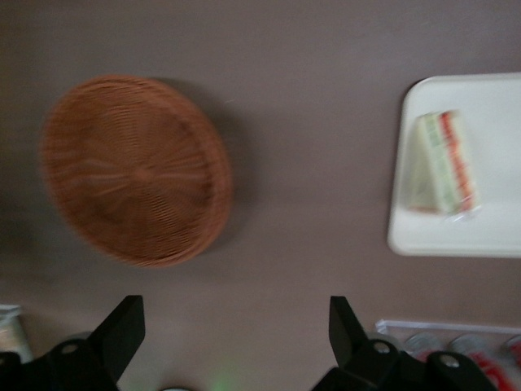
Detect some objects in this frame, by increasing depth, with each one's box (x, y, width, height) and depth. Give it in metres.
1. wrapped sandwich: [409, 111, 71, 105], 0.404 m
2. white tray: [388, 73, 133, 184], 0.420 m
3. brown wicker basket: [42, 76, 190, 190], 0.500 m
4. clear plastic container: [375, 319, 146, 72], 0.543 m
5. red and clear package: [450, 334, 67, 57], 0.547 m

